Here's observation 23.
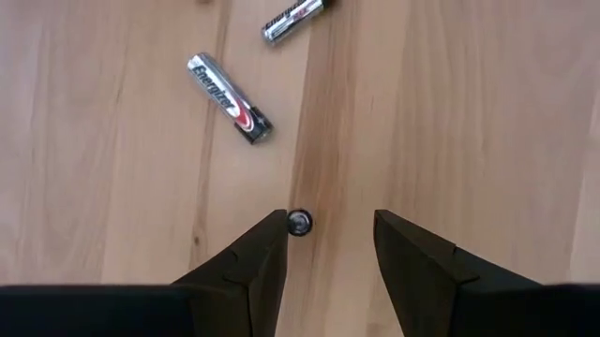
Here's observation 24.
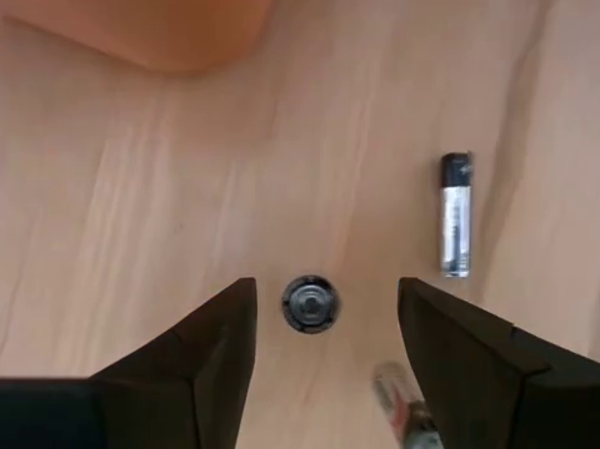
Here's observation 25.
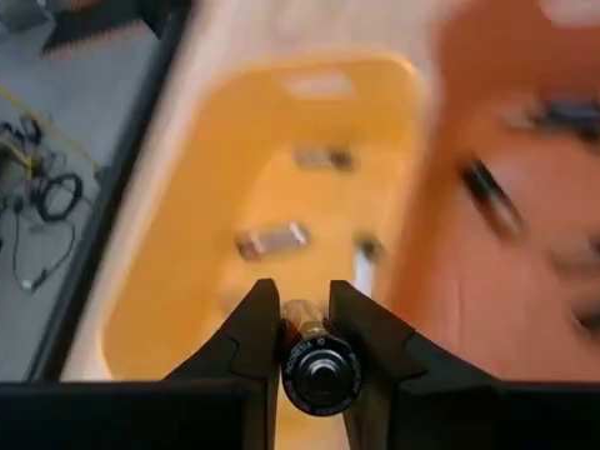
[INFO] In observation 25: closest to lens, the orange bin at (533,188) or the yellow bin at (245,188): The orange bin.
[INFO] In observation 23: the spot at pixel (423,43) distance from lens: 144 millimetres.
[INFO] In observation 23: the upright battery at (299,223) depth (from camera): 147 millimetres.
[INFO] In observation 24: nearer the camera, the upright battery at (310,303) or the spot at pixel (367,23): The upright battery at (310,303).
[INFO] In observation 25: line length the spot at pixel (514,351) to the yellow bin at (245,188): 194 millimetres.
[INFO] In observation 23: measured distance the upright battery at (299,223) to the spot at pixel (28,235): 145 millimetres.
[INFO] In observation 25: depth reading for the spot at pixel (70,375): 319 millimetres.
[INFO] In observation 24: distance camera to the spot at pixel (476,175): 146 millimetres.
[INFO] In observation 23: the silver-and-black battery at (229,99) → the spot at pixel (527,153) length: 144 millimetres.
